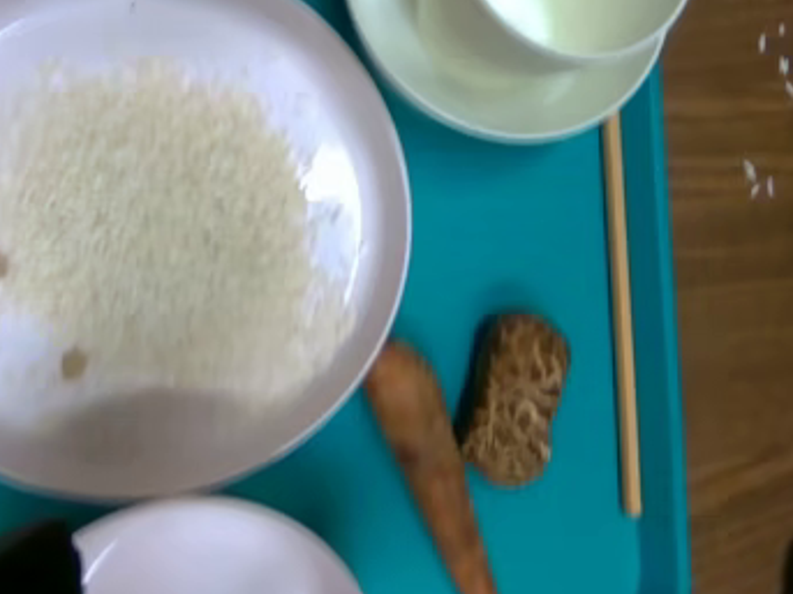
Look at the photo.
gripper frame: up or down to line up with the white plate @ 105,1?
Go up.
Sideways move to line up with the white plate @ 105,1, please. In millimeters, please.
My estimate is 111 millimeters to the left.
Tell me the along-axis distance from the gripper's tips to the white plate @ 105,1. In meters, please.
Looks like 0.198 meters.
